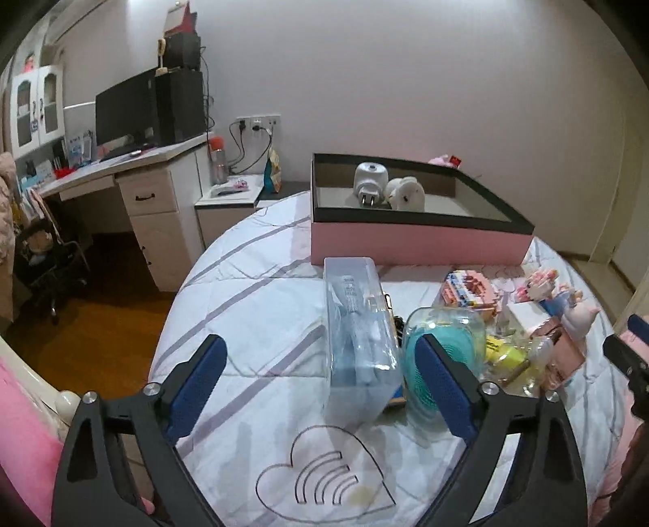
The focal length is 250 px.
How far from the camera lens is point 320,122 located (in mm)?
1166

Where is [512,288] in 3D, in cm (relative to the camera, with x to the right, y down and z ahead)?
(21.8, 2.3, 21.9)

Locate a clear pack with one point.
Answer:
[463,343]

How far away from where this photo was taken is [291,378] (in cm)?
14.5

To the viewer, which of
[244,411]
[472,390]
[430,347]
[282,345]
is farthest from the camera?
[282,345]

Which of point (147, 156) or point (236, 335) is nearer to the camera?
point (236, 335)

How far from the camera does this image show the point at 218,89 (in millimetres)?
1021

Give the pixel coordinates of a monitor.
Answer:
(121, 118)

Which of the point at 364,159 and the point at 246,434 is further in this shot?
the point at 364,159

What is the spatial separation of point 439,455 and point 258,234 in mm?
269

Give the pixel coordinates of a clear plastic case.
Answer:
(357,337)

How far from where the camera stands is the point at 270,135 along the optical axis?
3.886ft

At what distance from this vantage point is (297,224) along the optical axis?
0.996ft

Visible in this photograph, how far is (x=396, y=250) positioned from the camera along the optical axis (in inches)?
9.26

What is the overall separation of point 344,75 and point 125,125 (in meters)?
1.250

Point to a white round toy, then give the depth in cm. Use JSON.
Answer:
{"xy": [405, 193], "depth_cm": 30.1}

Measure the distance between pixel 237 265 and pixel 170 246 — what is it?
38.51 inches

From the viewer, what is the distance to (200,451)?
9.9 cm

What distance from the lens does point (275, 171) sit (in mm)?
1177

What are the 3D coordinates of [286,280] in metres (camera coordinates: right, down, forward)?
(-0.028, 0.012, 0.219)

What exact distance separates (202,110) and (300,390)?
1.383 m

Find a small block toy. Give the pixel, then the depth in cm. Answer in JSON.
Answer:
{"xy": [466, 288], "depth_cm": 19.2}

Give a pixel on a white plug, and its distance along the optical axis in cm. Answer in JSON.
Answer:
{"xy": [368, 183], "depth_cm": 33.5}
